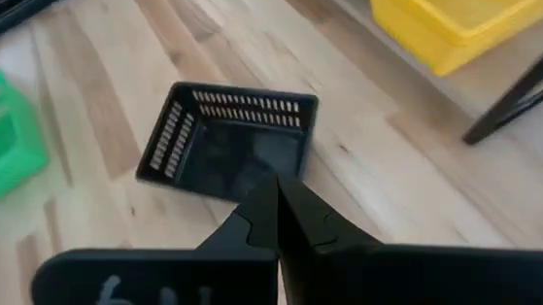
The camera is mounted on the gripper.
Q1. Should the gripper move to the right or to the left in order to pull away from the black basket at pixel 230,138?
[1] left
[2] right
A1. [2] right

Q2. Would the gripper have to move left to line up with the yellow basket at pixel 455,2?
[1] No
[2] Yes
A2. [1] No

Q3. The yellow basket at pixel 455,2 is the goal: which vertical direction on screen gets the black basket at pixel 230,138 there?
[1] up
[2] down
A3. [1] up

